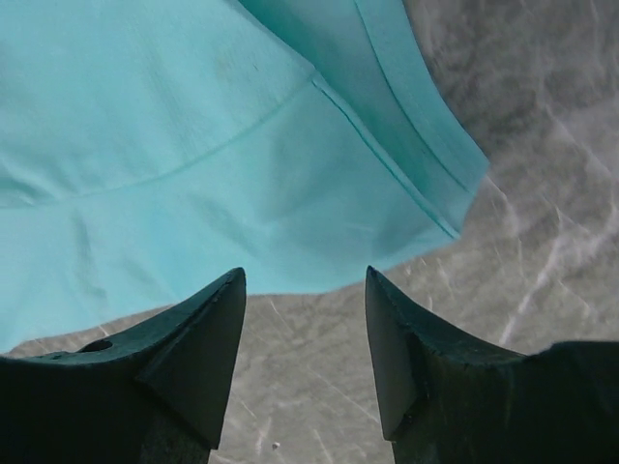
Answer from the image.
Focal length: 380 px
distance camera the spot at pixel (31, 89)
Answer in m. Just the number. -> 0.161
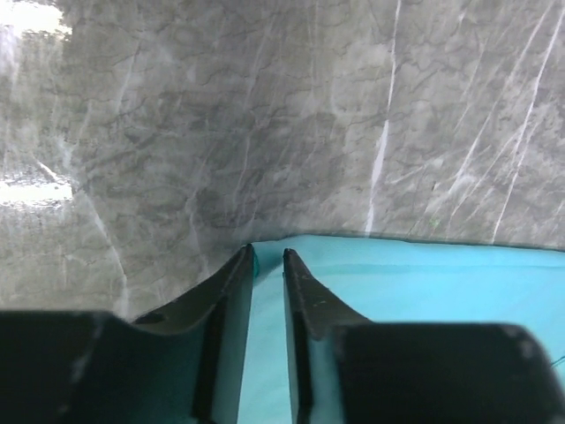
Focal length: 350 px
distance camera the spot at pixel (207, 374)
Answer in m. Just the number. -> 0.061
